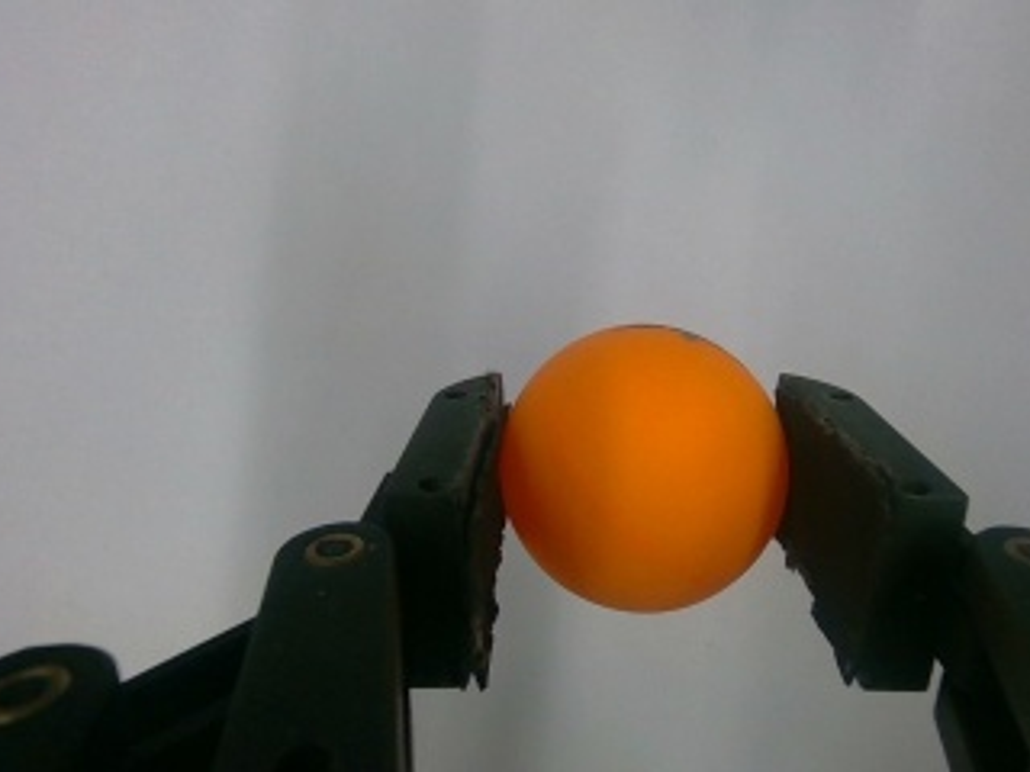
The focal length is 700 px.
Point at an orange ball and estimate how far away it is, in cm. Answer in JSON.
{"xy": [642, 458], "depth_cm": 7.6}
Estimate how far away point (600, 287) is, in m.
0.234
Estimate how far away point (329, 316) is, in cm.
24.6
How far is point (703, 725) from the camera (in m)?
0.227
